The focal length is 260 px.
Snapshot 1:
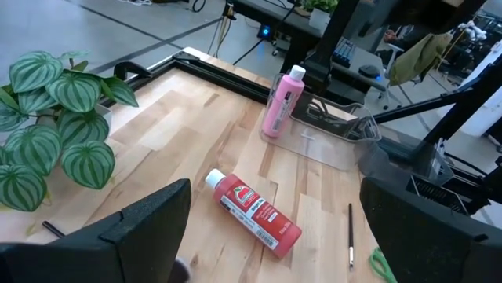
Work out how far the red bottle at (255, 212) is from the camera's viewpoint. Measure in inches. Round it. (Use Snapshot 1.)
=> about 14 inches
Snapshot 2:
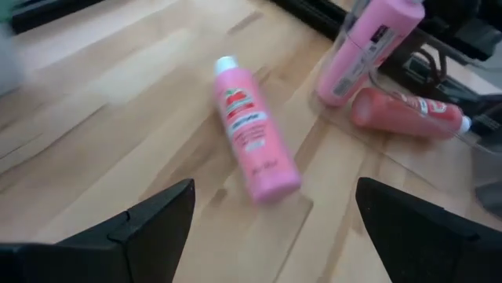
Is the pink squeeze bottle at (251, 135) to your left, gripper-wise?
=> yes
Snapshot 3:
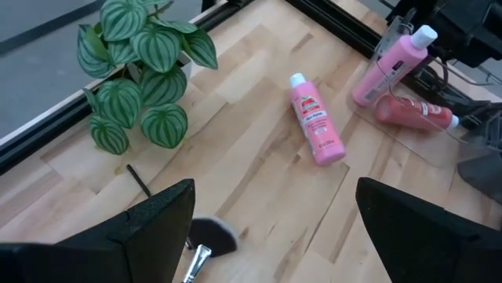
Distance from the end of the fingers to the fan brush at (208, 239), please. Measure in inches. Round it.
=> about 9 inches
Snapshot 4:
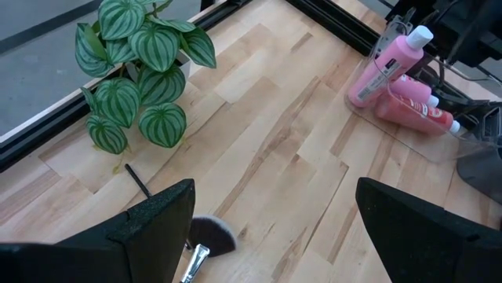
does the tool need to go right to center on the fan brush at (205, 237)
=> no
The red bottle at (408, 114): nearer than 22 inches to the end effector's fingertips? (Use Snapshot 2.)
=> yes
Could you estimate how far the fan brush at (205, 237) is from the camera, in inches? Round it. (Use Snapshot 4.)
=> about 12 inches
